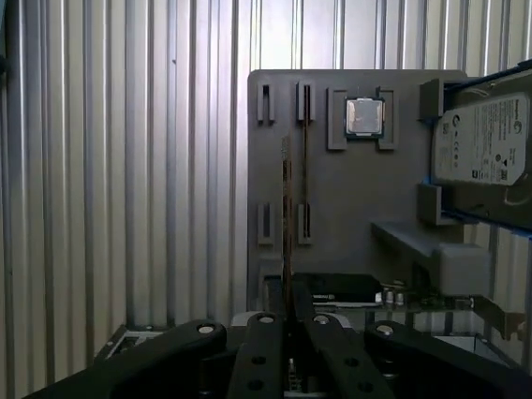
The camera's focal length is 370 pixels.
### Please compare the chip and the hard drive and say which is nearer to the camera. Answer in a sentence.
Checking the chip against the hard drive, the one with less depth is the hard drive.

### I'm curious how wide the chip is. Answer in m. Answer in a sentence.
The chip is roughly 0.03 metres across.

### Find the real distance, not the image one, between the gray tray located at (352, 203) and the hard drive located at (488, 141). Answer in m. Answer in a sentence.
A string stretched from the gray tray to the hard drive would measure 0.13 metres.

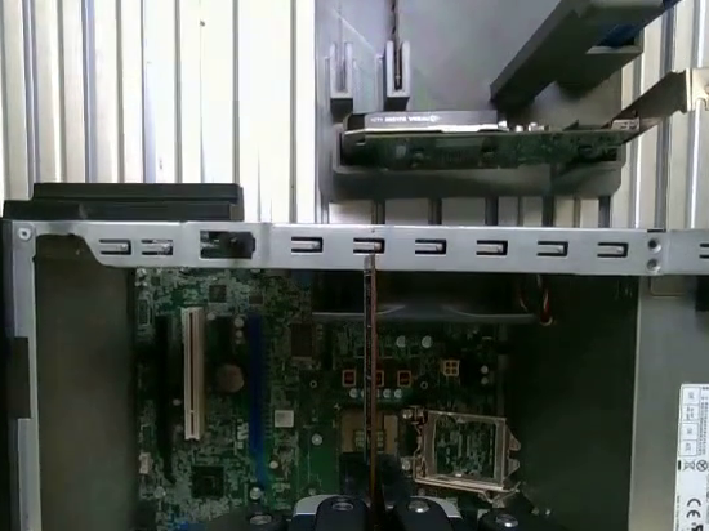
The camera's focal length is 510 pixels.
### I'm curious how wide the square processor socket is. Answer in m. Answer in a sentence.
The square processor socket is roughly 0.06 metres across.

